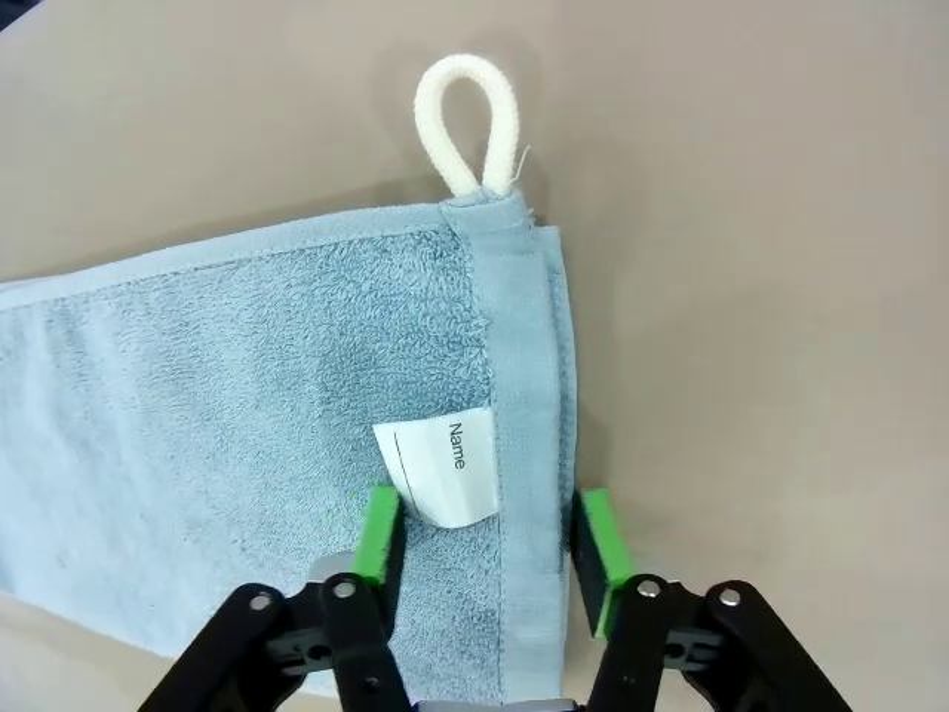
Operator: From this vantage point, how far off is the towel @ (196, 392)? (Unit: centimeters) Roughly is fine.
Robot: 15
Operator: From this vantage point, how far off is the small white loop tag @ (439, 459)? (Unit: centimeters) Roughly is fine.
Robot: 13
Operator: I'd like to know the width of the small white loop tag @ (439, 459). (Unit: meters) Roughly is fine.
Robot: 0.03
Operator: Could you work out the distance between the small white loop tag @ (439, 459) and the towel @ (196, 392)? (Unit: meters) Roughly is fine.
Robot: 0.08
